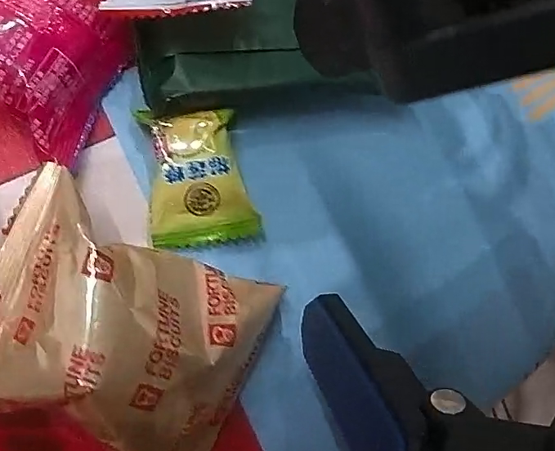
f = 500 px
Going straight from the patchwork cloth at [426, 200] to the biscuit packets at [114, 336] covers 4 inches.
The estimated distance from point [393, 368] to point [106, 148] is 4 inches.
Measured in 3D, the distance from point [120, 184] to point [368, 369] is 4 inches.
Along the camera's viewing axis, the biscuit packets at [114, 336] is 4 inches out.
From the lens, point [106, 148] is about 6 inches away.
